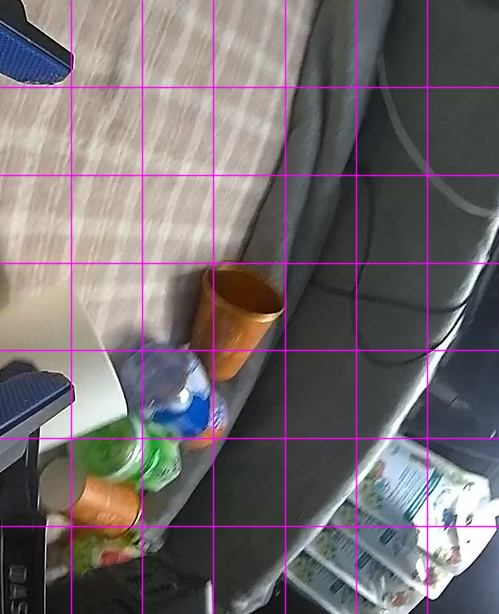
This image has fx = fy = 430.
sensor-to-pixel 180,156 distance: 27.5 centimeters
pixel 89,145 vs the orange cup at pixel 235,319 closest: pixel 89,145
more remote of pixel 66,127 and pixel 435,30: pixel 435,30
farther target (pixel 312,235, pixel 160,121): pixel 312,235
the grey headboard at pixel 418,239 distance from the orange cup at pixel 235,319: 17.1 centimeters
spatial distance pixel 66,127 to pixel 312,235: 24.5 centimeters
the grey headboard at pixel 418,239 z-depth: 35.2 centimeters
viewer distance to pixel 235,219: 36.2 centimeters
